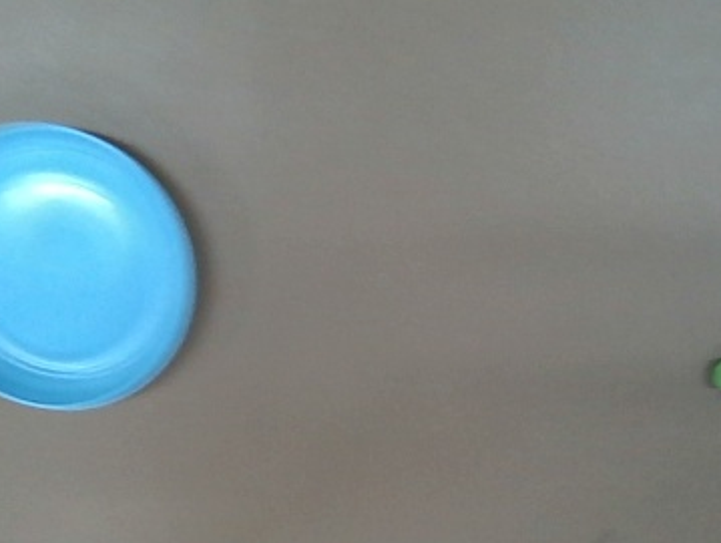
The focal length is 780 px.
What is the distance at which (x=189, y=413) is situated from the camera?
0.577 meters

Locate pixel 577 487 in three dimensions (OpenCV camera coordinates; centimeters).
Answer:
(16.7, 16.6, 59.1)

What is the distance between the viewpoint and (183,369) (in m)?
0.571

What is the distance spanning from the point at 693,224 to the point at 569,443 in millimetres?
180

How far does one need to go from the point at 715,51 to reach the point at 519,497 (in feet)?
1.119

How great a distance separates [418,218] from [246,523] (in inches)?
10.67

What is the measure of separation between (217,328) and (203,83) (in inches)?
6.70

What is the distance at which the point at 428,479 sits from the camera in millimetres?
588

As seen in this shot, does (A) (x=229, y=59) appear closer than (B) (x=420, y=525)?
Yes

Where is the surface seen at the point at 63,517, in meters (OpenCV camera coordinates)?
(-0.236, 0.195, 0.590)

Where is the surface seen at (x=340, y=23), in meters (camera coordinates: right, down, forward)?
(-0.014, -0.162, 0.534)

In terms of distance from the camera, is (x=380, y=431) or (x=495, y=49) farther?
(x=380, y=431)

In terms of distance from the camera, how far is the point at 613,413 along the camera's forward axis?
58.2 cm

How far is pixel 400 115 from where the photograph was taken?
21.43 inches

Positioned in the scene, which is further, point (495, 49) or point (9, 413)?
point (9, 413)

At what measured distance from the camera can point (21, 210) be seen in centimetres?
54.5

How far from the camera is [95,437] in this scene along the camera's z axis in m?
0.579

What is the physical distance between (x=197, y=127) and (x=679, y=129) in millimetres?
328

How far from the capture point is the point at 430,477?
0.588m

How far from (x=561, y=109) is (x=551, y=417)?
8.67 inches

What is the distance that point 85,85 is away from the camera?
1.762ft
